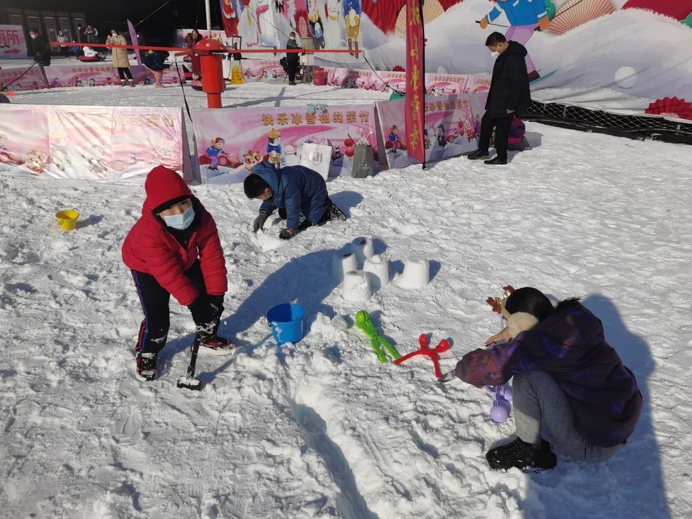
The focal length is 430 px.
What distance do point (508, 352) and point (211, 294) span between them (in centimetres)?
180

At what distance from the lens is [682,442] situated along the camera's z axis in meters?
2.23

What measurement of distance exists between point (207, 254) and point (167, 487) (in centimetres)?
127

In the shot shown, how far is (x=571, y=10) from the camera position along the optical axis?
9.46m

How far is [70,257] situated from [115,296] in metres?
0.94

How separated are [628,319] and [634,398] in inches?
63.2

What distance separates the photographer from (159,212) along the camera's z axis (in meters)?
2.31

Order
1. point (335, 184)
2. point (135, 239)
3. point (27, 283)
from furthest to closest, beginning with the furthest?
point (335, 184) → point (27, 283) → point (135, 239)

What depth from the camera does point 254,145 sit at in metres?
5.91

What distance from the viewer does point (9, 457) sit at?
2127 millimetres

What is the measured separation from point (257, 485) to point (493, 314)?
6.90 feet

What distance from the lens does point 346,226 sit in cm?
483

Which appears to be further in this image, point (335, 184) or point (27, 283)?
point (335, 184)

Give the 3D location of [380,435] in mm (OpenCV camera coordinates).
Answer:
(182, 934, 2283)

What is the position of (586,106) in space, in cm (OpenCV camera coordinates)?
(541, -343, 966)

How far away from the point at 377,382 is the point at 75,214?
12.5 feet

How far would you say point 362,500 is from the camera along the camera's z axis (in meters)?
2.02

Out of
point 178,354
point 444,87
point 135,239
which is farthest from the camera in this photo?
point 444,87

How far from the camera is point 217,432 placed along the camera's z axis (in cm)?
230

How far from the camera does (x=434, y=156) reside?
7.14 meters

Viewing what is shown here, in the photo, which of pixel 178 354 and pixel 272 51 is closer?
pixel 178 354

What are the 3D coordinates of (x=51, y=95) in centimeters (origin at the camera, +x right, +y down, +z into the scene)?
(-850, -475, 1242)
